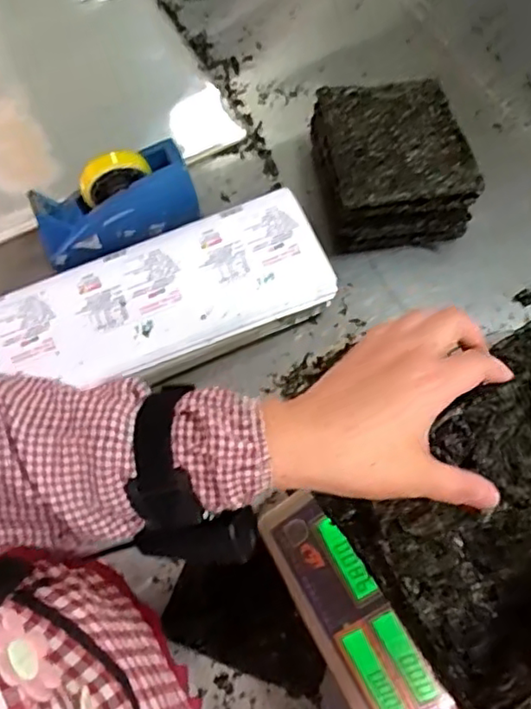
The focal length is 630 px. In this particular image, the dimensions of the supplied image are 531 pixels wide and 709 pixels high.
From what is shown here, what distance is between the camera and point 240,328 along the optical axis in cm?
76.1

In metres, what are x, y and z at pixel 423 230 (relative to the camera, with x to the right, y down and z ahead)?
(0.207, -0.163, 0.824)

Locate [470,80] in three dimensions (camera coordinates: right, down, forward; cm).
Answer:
(31.9, -42.6, 97.9)

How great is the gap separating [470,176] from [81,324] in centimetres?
50.5

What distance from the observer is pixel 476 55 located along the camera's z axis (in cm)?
100.1

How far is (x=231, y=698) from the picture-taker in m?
0.644

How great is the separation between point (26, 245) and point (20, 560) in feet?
1.796

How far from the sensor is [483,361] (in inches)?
14.87

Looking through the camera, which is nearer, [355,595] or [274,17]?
[355,595]

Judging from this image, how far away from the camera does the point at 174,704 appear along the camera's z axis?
45.0 cm

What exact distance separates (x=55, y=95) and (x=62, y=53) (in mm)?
70

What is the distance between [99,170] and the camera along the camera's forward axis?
783 mm

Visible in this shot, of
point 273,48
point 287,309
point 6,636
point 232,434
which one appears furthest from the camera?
point 273,48

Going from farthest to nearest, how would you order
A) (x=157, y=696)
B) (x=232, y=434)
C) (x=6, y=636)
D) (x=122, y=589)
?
(x=122, y=589) > (x=157, y=696) > (x=232, y=434) > (x=6, y=636)

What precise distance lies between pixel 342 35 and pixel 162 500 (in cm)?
94.6

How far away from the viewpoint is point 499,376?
38.8cm

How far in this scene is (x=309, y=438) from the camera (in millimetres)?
339

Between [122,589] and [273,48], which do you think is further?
[273,48]

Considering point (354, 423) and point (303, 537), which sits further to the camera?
point (303, 537)

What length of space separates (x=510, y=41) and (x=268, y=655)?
964mm

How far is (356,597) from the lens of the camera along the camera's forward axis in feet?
1.593

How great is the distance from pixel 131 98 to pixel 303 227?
1.683 ft

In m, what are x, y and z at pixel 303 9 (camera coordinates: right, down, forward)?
(0.062, -0.566, 1.046)
